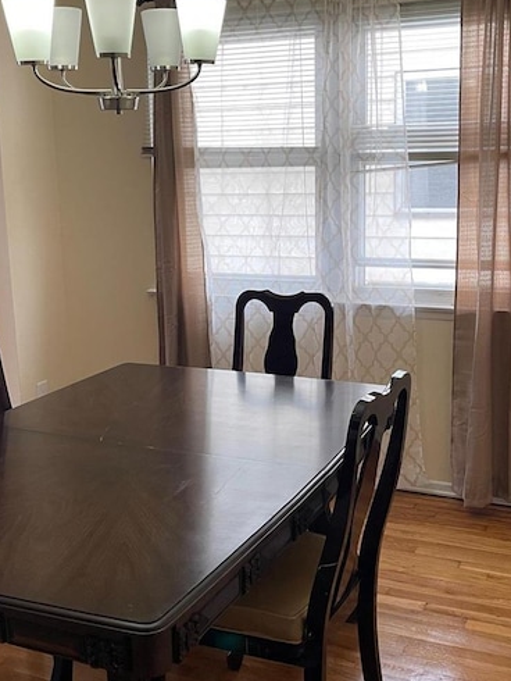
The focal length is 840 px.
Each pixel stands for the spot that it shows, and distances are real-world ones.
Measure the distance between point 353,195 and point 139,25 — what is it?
4.23ft

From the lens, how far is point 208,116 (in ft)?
12.5

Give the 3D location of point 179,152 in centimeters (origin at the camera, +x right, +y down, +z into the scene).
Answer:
(-34, -86, 381)

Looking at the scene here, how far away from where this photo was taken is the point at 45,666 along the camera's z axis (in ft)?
8.53

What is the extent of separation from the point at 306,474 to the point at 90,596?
2.21 ft

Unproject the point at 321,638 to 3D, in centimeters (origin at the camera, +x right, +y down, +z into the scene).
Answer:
(15, 68, 195)

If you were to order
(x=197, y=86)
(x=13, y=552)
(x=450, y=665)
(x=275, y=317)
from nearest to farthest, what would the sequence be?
1. (x=13, y=552)
2. (x=450, y=665)
3. (x=275, y=317)
4. (x=197, y=86)

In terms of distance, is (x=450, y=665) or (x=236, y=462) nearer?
(x=236, y=462)

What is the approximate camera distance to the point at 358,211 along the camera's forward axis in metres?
3.63

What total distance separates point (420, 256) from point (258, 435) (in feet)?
5.40

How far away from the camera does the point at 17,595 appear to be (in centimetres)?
155

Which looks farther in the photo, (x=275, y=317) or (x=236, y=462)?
(x=275, y=317)

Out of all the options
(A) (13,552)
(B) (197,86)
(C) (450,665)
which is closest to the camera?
(A) (13,552)

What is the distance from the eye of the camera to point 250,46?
145 inches

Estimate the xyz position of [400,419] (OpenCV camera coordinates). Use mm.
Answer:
(378, 204, 2217)

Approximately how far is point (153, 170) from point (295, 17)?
93 cm

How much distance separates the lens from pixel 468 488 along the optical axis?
3571mm

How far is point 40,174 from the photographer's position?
4.16 m

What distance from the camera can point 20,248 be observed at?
4.06m

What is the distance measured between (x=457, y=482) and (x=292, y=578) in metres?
1.79

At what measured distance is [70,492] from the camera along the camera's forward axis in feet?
6.50

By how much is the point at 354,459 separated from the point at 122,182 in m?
2.67
